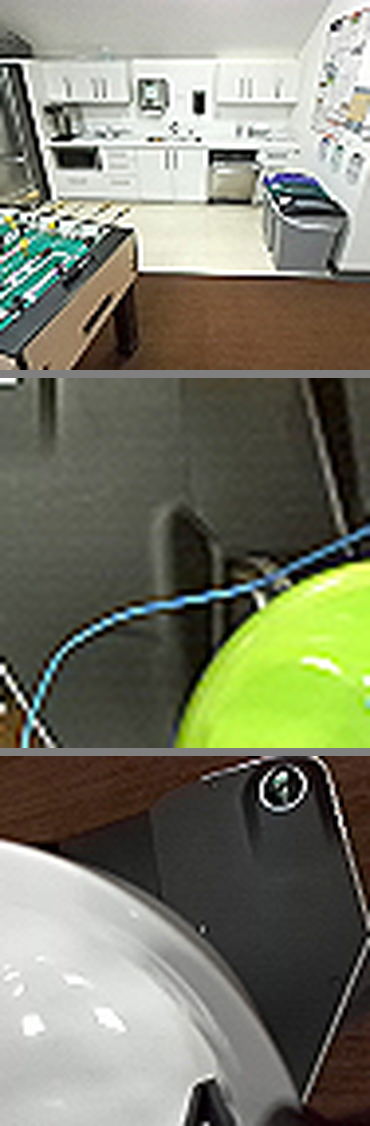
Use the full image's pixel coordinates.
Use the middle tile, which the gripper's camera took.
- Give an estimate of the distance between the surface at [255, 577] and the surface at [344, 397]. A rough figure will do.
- Around 29 centimetres, point to point.
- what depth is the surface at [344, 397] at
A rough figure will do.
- It's about 59 centimetres away.
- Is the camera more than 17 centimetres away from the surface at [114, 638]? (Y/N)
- Y
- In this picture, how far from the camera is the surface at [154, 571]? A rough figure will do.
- I'd say 44 centimetres.
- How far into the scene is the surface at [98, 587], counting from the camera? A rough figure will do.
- Depth: 42 centimetres.
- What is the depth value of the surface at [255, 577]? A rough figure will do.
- Its depth is about 41 centimetres.
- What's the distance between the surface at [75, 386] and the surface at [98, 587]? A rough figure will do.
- Straight line: 19 centimetres.
